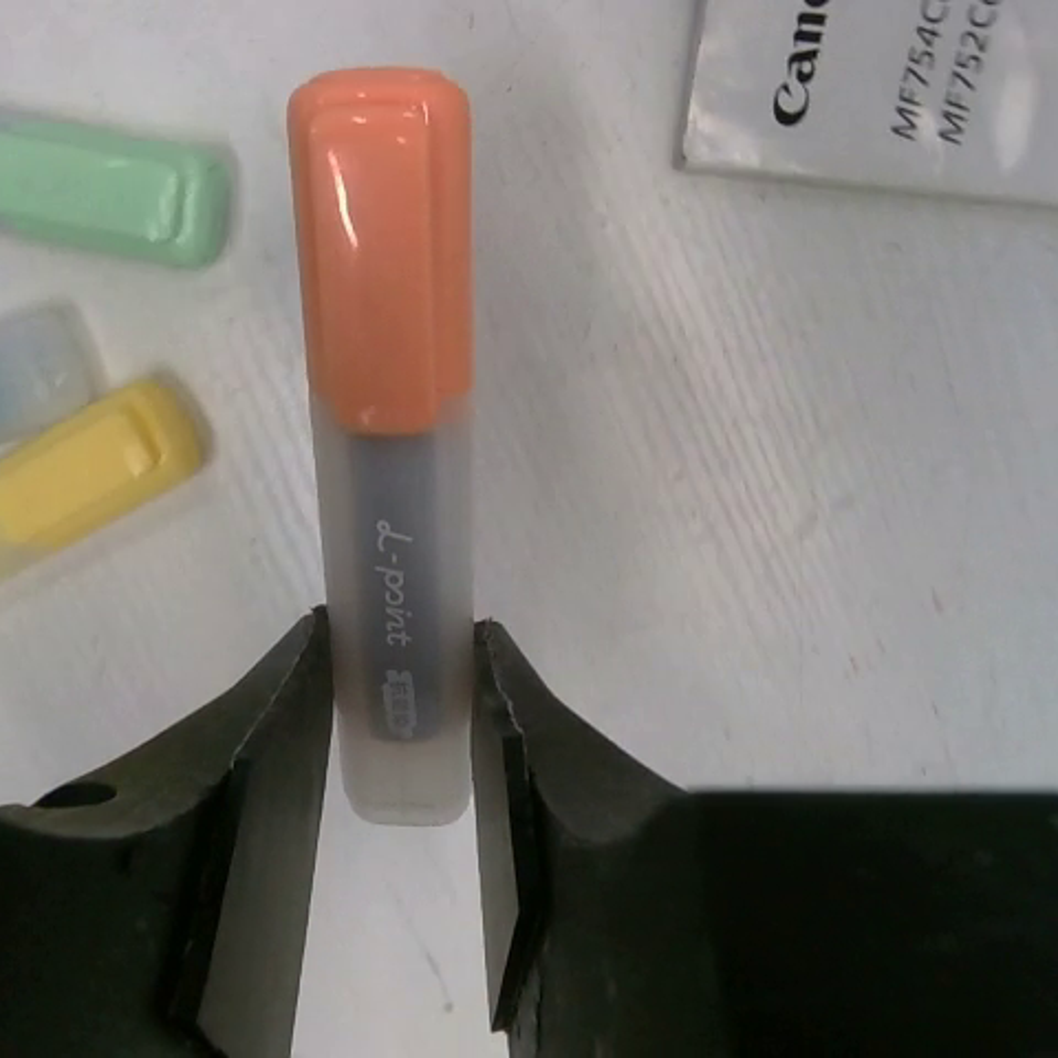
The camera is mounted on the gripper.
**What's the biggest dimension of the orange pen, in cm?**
about 11.3 centimeters

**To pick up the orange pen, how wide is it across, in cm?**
about 2.1 centimeters

